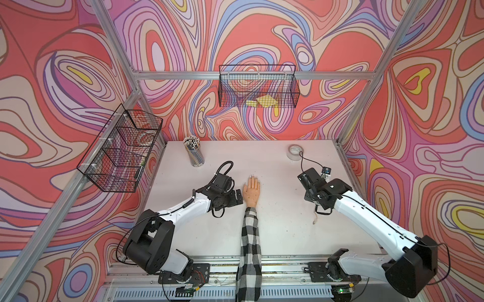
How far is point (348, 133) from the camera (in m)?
1.19
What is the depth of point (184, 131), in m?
1.21
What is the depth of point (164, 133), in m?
1.21
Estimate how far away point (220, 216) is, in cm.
75.2
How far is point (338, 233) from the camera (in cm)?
83.7
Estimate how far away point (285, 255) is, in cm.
81.9
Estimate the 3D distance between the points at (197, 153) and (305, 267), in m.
0.75
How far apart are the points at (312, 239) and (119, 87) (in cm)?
111.8
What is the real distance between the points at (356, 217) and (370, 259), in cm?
16.2
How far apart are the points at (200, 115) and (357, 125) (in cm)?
93.7
